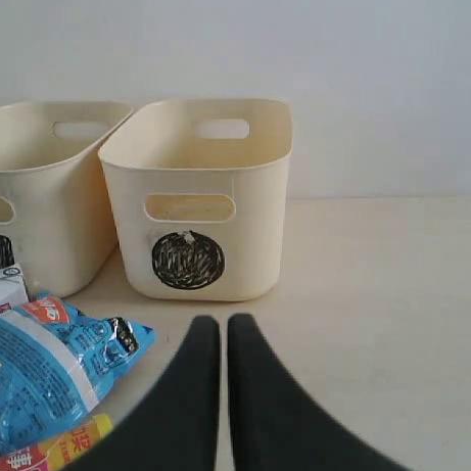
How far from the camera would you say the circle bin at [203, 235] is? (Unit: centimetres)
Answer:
44.6 cm
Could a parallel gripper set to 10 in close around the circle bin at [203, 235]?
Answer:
Yes
